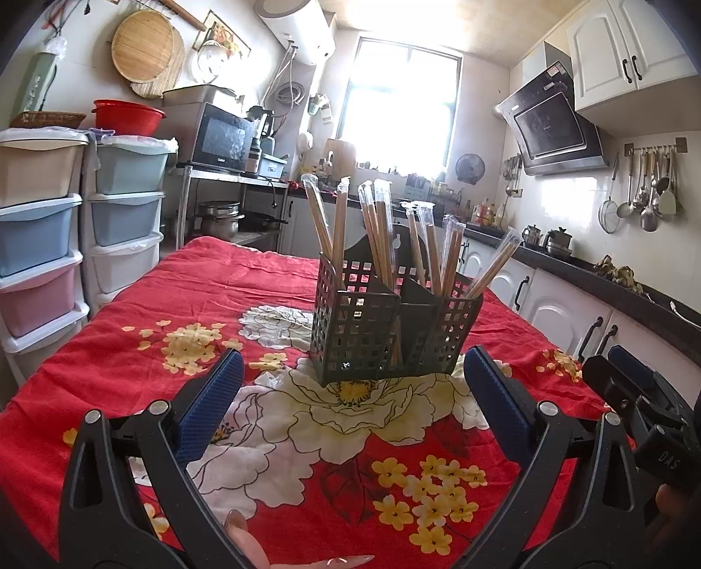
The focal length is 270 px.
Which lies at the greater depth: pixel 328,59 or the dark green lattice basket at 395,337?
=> Pixel 328,59
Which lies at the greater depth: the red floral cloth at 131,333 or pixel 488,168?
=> Pixel 488,168
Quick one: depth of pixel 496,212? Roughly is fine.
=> ~208 cm
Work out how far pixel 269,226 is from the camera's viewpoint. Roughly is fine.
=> ~187 cm
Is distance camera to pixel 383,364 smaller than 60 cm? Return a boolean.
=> True
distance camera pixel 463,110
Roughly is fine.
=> ~208 cm
